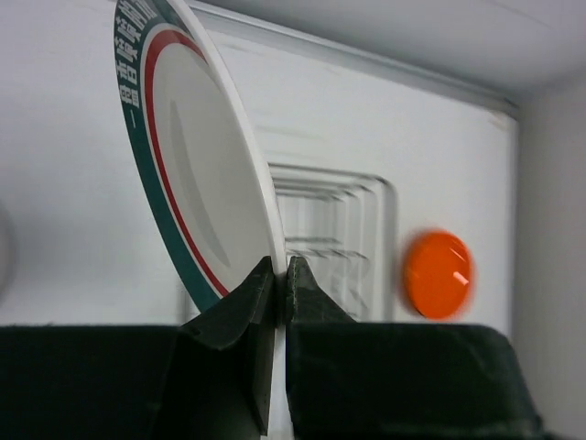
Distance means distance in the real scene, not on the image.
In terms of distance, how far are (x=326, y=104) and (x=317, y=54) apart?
0.075m

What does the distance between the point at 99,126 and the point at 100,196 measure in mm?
79

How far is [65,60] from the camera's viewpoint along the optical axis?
0.383 metres

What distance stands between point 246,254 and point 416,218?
489 mm

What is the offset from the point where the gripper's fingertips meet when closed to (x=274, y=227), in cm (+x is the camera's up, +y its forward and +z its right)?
(1.5, -2.6, -0.1)

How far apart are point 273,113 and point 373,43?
0.681 feet

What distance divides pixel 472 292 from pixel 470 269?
0.065m

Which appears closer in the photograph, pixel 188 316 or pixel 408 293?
pixel 188 316

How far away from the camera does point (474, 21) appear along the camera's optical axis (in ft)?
1.638

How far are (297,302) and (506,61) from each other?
2.282 ft

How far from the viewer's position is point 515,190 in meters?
0.727

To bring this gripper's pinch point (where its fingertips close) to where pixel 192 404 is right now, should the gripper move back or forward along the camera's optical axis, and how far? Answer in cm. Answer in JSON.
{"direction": "back", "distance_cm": 10.2}

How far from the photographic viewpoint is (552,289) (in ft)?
2.316

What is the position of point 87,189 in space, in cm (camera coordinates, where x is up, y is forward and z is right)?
(3.9, 39.3, -23.0)

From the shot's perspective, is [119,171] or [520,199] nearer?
[119,171]

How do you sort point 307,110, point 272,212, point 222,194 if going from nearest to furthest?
point 272,212 < point 222,194 < point 307,110

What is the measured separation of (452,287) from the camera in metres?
0.619

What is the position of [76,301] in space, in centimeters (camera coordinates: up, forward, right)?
(-8.3, 38.8, -24.0)

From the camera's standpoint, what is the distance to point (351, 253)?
21.52 inches

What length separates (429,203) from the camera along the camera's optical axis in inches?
24.34

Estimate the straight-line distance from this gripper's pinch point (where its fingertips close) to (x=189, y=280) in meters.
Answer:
0.105

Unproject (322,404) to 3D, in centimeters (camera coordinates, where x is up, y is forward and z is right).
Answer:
(-1.6, 3.1, 0.2)

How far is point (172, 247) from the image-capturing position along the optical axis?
23.7 cm

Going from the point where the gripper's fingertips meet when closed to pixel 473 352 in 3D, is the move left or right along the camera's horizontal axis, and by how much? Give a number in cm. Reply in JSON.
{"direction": "right", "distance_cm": 2.2}

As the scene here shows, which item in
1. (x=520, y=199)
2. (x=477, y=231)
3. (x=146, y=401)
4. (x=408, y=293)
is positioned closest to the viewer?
(x=146, y=401)

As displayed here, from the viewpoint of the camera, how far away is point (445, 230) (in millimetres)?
634

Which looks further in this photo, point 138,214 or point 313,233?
point 313,233
